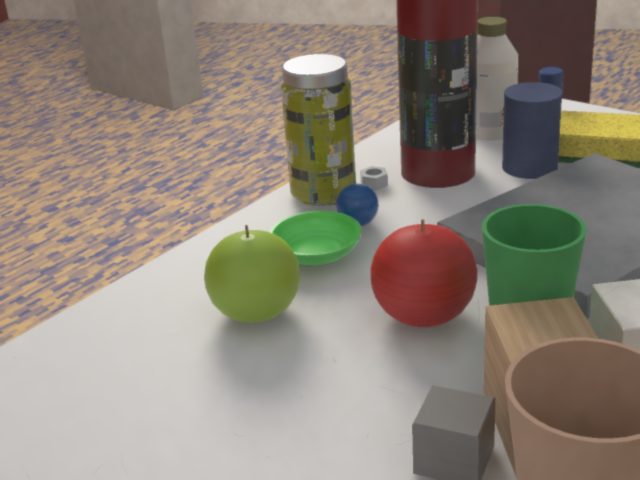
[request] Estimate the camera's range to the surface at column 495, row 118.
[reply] ~1027 millimetres
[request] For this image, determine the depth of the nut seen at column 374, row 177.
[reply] ~943 millimetres
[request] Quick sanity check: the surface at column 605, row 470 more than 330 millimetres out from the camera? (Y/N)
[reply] Y
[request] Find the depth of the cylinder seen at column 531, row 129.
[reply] ~923 millimetres
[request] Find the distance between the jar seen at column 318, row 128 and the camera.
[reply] ~880 millimetres
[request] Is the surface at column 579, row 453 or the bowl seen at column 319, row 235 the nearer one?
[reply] the surface at column 579, row 453
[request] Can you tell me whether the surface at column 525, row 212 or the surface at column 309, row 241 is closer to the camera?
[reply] the surface at column 525, row 212
